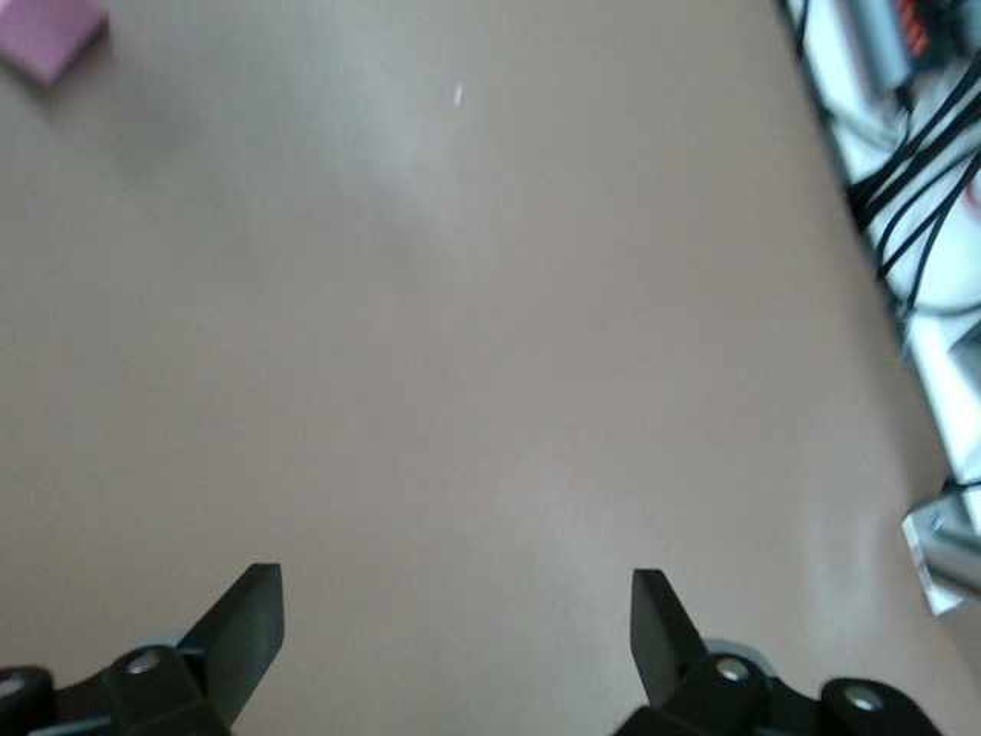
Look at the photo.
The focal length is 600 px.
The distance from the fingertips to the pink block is 16.9 inches.
